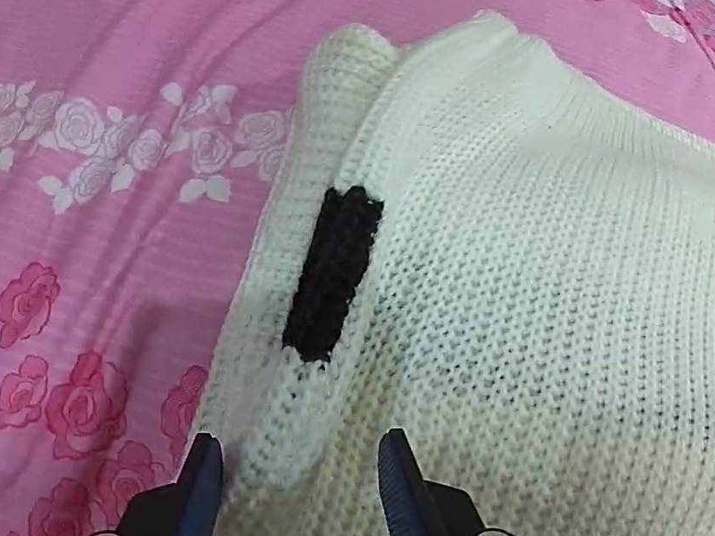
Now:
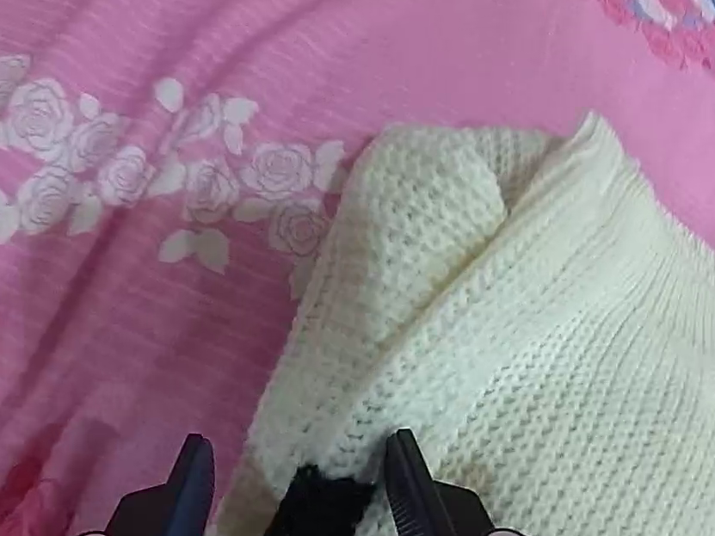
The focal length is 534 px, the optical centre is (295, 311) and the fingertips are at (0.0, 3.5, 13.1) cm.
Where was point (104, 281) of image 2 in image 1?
[140, 215]
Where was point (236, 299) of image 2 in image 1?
[240, 217]
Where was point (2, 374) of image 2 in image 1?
[68, 293]
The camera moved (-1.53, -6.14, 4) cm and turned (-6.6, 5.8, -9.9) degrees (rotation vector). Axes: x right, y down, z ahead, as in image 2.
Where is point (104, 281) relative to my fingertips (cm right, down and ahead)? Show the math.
In image 1: (140, 215)
Lens distortion: small
Without the rotation = (140, 215) rotated by (6.6, -5.8, 9.9) degrees = (100, 113)
Disparity in y = 113 − 281 = -168 px
Pixels from centre = 113 − 311 = -198 px
Depth = (focal length × move down − pixels from centre × move ahead) ÷ disparity = (534 × (-6.14) − (-198) × 4) ÷ (-168) = (-3278.76 − (-792)) ÷ (-168) = -2486.76 ÷ (-168) = 14.8 cm
Right of the camera ≈ -5.6 cm
Down from the camera ≈ -0.9 cm
From the fingertips = (right, down, depth) − fingertips = (-5.6, -0.9, 14.8) − (0.0, 3.5, 13.1) = (-5.6, -4.4, 1.7) cm
Between the fingers? no
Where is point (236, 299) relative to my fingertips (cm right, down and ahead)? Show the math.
In image 1: (240, 217)
Lens distortion: small
Without the rotation = (240, 217) rotated by (6.6, -5.8, 9.9) degrees = (206, 137)
Disparity in y = 137 − 299 = -162 px
Pixels from centre = 137 − 311 = -174 px
Depth = (focal length × move down − pixels from centre × move ahead) ÷ disparity = (534 × (-6.14) − (-174) × 4) ÷ (-162) = (-3278.76 − (-696)) ÷ (-162) = -2582.76 ÷ (-162) = 15.9 cm
Right of the camera = (x − centre x) × depth ÷ focal length = (236 − 295) × 15.9 ÷ 534 = -1.8 cm
Down from the camera = (y − centre y) × depth ÷ focal length = (299 − 311) × 15.9 ÷ 534 = -0.4 cm
From the fingertips = (right, down, depth) − fingertips = (-1.8, -0.4, 15.9) − (0.0, 3.5, 13.1) = (-1.8, -3.9, 2.8) cm
Between the fingers? no
